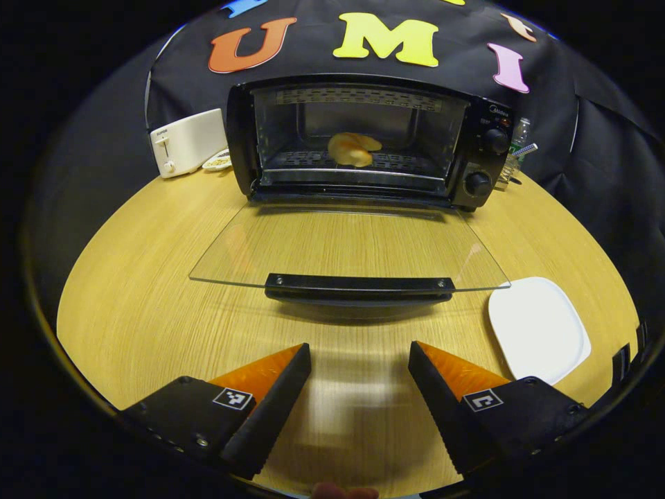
Which is closest to the camera between the white plate near (538, 328) and the surface at (517, 176)? Tell me briefly.
Answer:
the white plate near (538, 328)
The surface at (474, 341) is how far from the camera? Tell me briefly.
Answer:
135 mm.
The white plate near (538, 328) from the surface at (491, 150), distance? Answer in a sentence.
Answer:
I get 216 mm.
What's the camera's distance to the surface at (402, 251)? Answer in a sentence.
Answer:
The depth is 211 mm.
Estimate the distance that separates the surface at (402, 251) and the surface at (517, 176). Tell me briefly.
Answer:
approx 510 mm
camera to the surface at (267, 208) distance pls
Answer in a sentence.
Answer:
It's about 278 mm away.
